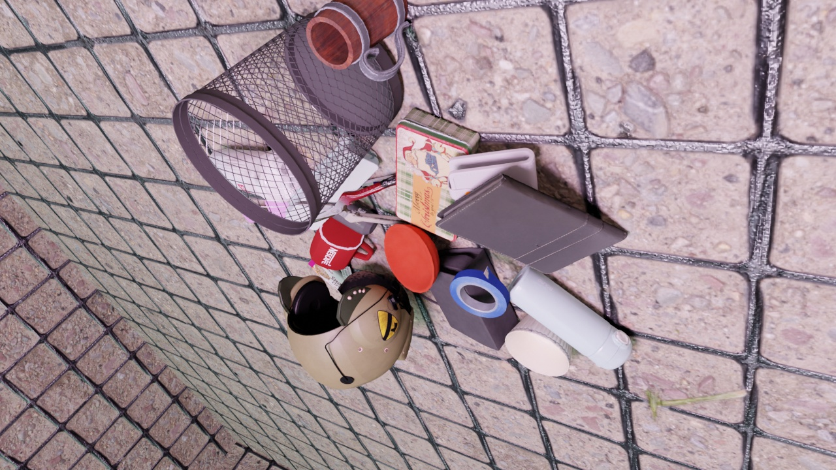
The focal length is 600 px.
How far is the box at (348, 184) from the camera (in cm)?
100.0
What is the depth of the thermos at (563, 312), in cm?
94.4
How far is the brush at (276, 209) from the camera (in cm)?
121.0
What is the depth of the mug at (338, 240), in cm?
114.0
